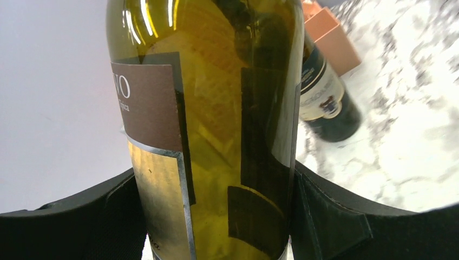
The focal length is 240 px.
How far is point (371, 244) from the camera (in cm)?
5.7
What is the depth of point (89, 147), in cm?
56.3
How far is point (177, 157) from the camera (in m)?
0.076
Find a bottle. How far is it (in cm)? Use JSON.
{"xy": [206, 54], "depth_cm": 6.5}
